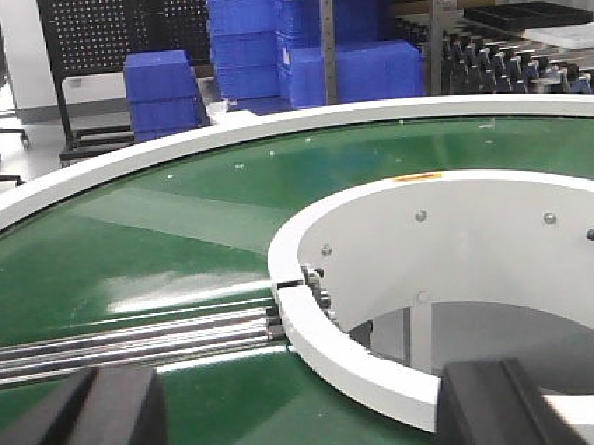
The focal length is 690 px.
**Question:** For this image, determine the depth of pixel (500, 293). [cm]
**Answer:** 117.4

**Question:** depth from camera for pixel (27, 377)
[cm]
**Answer:** 75.9

**Question:** Tell me the distance from the viewpoint to pixel (300, 100). [cm]
**Answer:** 257.4

**Question:** How far away does pixel (547, 286) sit from the point where this was shot? [cm]
**Answer:** 112.0

**Question:** Compute the depth difference, pixel (335, 109) minus pixel (565, 189). [cm]
**Answer:** 57.8

**Question:** Please report the distance between the lens and pixel (304, 69). [cm]
**Answer:** 252.6

**Question:** Distance of pixel (304, 69) relative to pixel (565, 189)? [cm]
**Answer:** 159.1

**Question:** Calculate the distance from pixel (27, 377) to pixel (300, 100). [cm]
**Answer:** 194.4

